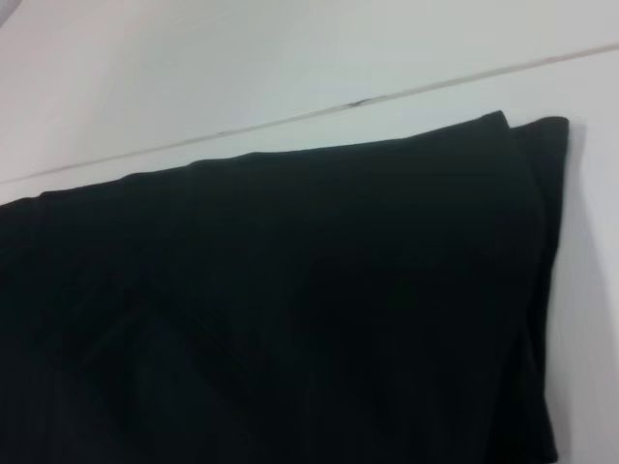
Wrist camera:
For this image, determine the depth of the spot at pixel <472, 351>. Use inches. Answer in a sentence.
The estimated depth of the spot at pixel <472, 351> from the camera is 9.5 inches.

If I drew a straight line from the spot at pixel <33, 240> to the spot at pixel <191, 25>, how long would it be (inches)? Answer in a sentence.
The distance of the spot at pixel <33, 240> from the spot at pixel <191, 25> is about 10.4 inches.

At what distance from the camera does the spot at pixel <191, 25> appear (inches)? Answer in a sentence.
The camera is separated from the spot at pixel <191, 25> by 23.2 inches.

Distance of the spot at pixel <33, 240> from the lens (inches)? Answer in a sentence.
The camera sees the spot at pixel <33, 240> at a depth of 18.4 inches.

